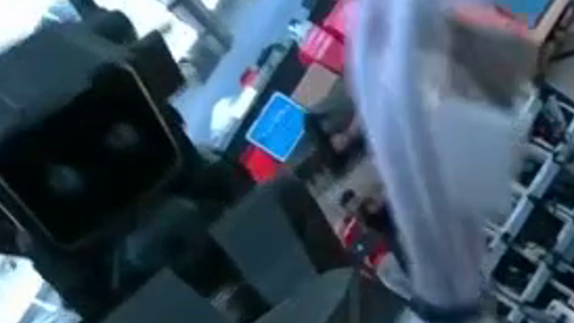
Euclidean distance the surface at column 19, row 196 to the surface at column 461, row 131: 13.9 centimeters.
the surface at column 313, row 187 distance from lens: 22.3 centimeters.
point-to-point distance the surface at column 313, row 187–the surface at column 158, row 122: 5.2 centimeters.
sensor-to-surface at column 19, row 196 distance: 19.3 centimeters.
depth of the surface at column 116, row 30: 20.4 centimeters.
